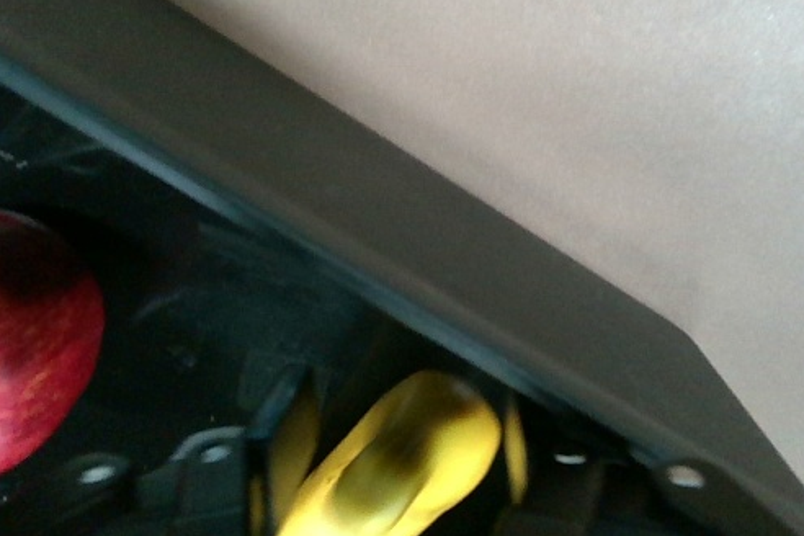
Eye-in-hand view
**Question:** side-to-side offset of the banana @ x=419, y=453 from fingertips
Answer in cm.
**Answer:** 0.3 cm to the right

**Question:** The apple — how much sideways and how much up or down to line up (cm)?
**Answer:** 10.3 cm to the left / 2.8 cm up

